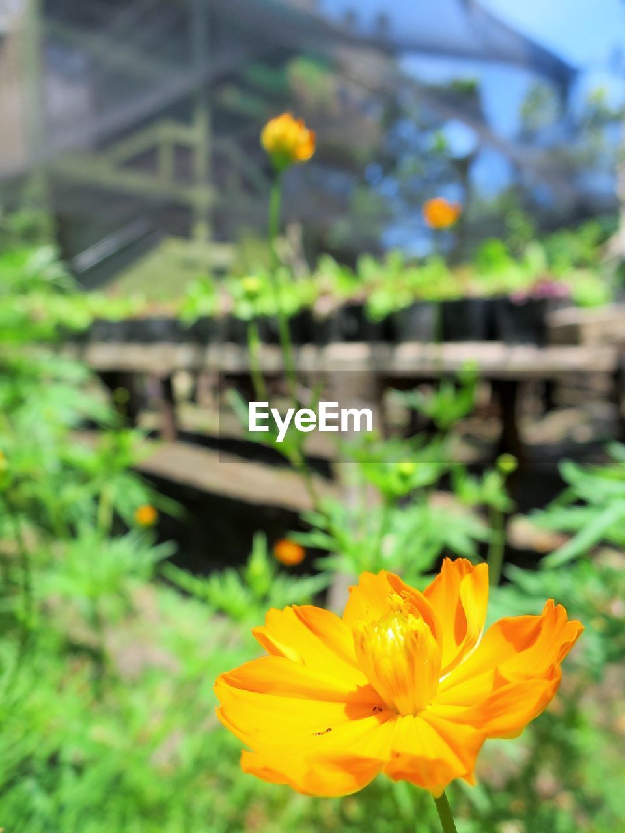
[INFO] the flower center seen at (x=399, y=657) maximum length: 1.8 centimetres.
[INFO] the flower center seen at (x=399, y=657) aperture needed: 1.2 centimetres.
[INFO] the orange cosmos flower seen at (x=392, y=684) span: 5.7 centimetres.
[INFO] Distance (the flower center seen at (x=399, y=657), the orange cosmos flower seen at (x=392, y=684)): 0.5 centimetres.
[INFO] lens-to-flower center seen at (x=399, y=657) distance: 11.0 centimetres.
